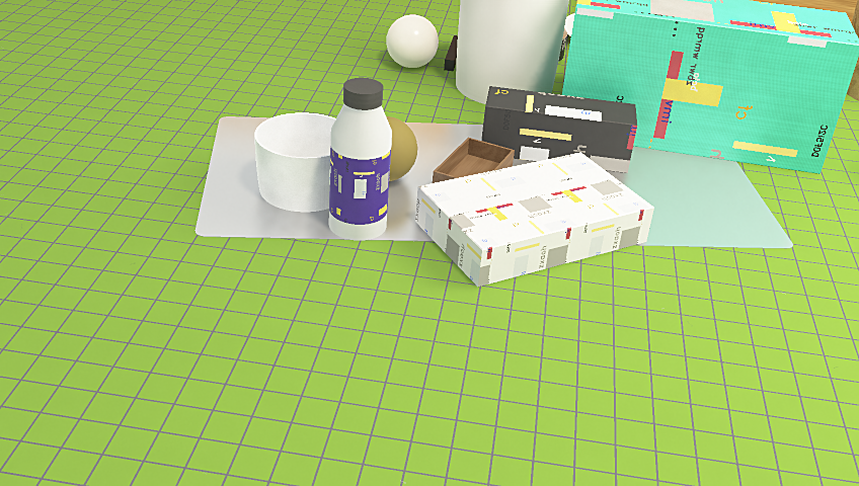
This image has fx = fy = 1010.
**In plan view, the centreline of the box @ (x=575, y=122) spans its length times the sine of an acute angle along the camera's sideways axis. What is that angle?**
approx. 85°

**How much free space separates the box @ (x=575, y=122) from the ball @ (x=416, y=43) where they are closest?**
approx. 14 cm

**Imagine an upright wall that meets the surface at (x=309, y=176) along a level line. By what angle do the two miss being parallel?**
approx. 2°

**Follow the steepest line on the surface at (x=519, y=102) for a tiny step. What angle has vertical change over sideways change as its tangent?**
approx. 0°

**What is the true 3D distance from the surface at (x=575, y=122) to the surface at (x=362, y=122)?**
approx. 24 cm

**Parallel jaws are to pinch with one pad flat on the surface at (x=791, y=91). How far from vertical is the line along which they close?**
approx. 90°

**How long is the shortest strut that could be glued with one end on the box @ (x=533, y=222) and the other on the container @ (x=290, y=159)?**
approx. 6 cm

